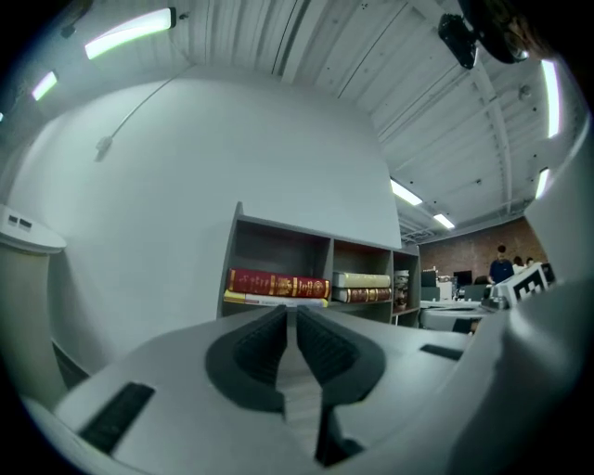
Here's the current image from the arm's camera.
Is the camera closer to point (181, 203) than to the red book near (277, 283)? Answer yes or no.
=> No
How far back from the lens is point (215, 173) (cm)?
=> Maybe 51.7 centimetres.
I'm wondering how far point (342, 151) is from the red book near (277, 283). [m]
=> About 0.897 metres, straight-line.
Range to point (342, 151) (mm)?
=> 810 millimetres, roughly.
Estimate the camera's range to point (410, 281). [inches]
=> About 24.2 inches.
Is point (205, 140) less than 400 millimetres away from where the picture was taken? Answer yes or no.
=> No
